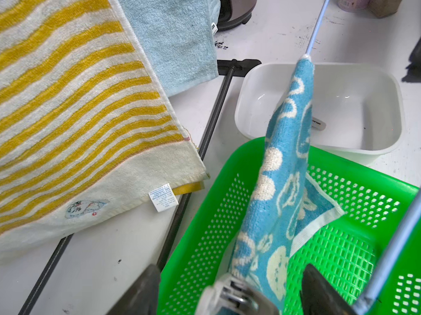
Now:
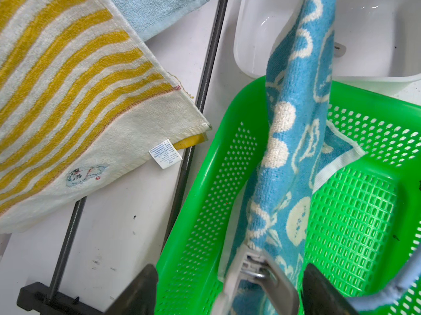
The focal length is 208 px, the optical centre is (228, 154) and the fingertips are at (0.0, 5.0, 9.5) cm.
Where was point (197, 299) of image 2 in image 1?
out of view
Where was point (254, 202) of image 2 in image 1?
[242, 231]
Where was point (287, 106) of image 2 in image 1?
[276, 151]
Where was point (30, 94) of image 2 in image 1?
[70, 128]
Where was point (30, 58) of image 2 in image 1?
[80, 102]
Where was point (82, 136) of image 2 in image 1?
[95, 170]
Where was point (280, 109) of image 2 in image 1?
[270, 152]
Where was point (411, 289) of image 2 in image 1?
out of view
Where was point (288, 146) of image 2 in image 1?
[275, 183]
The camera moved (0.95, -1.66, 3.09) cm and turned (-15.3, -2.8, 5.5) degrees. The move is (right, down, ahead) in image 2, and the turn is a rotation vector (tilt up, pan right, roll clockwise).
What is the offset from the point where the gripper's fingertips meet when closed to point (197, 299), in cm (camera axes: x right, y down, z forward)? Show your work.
In image 1: out of view, so can't triangulate
Estimated depth ≈ 29.0 cm
Right of the camera ≈ -4.3 cm
Down from the camera ≈ 18.9 cm
From the fingertips = (right, down, depth) - fingertips = (-4.3, 18.9, 29.0) - (0.0, 5.0, 9.5) = (-4.3, 13.9, 19.5) cm
Would closing now pinch that exact spot? no
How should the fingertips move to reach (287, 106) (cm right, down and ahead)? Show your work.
In image 1: (276, 151)
Lens distortion: small, but non-square pixels can throw off triangulation
Estimated depth ≈ 10.8 cm
Right of the camera ≈ 3.0 cm
Down from the camera ≈ -2.3 cm
From the fingertips = (right, down, depth) - fingertips = (3.0, -2.3, 10.8) - (0.0, 5.0, 9.5) = (3.0, -7.3, 1.3) cm
Would closing now pinch that exact spot? no
